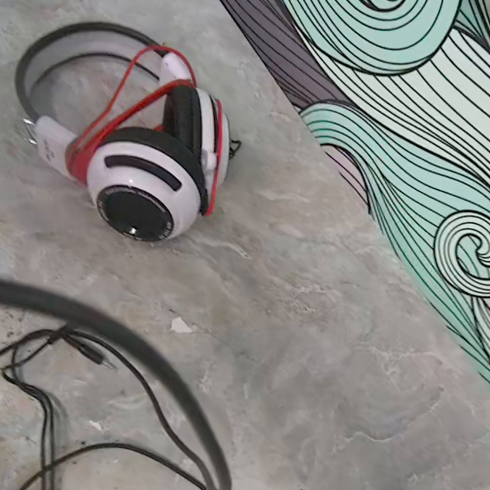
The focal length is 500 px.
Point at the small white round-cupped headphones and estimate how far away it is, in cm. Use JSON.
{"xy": [151, 172], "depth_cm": 40.5}
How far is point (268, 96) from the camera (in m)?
0.640
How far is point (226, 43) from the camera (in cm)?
63.5
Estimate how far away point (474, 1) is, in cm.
49.8
